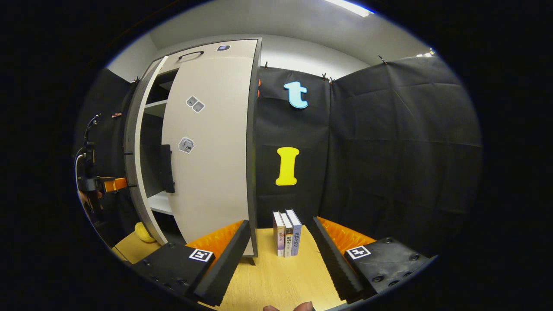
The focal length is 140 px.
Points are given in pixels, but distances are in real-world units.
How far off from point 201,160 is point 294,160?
79.9cm

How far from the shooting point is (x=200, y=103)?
311 millimetres

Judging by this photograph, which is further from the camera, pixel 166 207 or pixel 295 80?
pixel 295 80

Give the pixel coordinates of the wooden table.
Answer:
(276, 280)

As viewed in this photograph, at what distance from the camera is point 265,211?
1.014 m

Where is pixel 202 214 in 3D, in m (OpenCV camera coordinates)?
(-0.229, 0.194, 0.346)

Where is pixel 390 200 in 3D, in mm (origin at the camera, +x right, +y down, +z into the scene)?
(662, 274, 574)

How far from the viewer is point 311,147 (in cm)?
109.1

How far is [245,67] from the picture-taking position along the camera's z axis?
33.4 centimetres

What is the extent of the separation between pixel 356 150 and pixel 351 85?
60.8 cm

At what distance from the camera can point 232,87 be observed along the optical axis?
33.1 centimetres

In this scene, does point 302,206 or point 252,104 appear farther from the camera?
point 302,206

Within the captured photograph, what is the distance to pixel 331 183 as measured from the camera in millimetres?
1073

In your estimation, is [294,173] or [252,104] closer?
[252,104]

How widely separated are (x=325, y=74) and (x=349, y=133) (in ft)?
2.782

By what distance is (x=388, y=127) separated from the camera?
618mm

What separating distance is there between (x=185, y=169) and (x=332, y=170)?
1.036 meters

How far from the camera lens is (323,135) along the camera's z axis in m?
1.110
